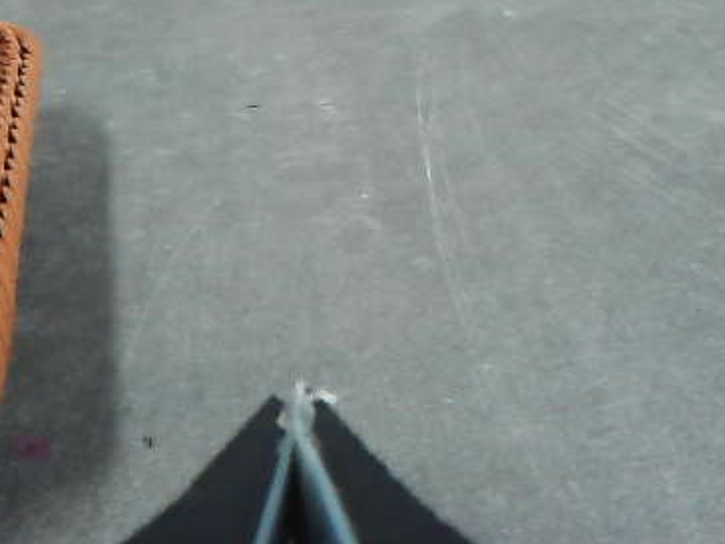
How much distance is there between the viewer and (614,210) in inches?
16.09

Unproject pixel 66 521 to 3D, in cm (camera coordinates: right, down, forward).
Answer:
(-8.6, 7.3, 26.0)

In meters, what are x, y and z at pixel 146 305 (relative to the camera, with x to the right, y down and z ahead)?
(-0.083, 0.013, 0.342)

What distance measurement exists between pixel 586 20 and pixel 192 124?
28.8 cm

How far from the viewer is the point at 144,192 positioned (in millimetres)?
409

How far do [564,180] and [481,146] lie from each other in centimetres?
4.8

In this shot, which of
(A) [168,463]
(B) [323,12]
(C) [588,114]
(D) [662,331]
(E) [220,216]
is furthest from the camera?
(B) [323,12]

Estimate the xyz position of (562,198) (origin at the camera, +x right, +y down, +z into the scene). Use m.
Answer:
(0.091, -0.034, 0.416)

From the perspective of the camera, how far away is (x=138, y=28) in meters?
0.572

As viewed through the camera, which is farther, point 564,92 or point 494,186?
point 564,92

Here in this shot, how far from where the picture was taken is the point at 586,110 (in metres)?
0.490

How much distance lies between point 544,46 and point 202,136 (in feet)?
0.769

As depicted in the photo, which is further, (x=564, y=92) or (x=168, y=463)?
(x=564, y=92)

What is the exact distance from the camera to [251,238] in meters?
0.382

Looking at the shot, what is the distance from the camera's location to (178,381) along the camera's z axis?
0.309m

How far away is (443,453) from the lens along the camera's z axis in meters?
0.288

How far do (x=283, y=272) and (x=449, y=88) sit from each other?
19.7 cm

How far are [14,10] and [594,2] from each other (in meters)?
0.398

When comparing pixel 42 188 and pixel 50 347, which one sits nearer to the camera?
pixel 50 347

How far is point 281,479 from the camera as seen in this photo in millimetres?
104

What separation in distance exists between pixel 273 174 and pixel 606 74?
0.220 meters

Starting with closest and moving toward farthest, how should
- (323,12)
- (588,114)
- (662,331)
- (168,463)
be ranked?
(168,463), (662,331), (588,114), (323,12)

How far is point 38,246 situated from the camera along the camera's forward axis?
37.2cm
